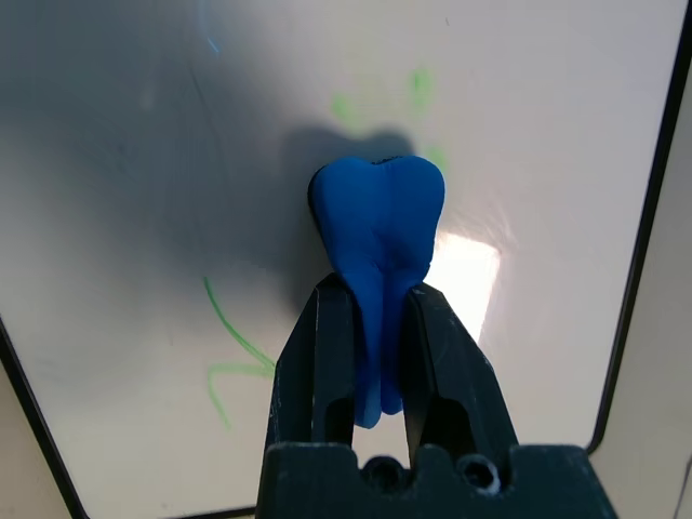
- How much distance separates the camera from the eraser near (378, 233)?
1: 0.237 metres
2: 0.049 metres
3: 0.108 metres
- 3
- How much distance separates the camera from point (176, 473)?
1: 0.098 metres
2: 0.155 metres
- 2
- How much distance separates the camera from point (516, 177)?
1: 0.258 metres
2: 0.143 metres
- 2
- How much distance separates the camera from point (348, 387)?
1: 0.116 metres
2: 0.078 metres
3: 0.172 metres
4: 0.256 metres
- 2
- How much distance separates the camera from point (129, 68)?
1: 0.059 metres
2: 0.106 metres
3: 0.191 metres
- 2
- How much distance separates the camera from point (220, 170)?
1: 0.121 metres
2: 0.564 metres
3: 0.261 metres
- 1
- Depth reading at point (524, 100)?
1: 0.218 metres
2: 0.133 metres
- 2
